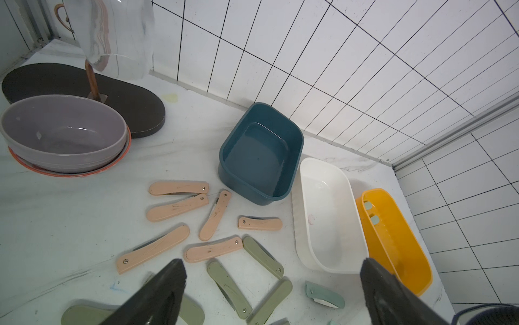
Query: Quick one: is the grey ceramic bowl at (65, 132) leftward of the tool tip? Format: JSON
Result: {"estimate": true}
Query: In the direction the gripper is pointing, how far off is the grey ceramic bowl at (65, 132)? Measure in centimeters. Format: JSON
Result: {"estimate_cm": 19.5}
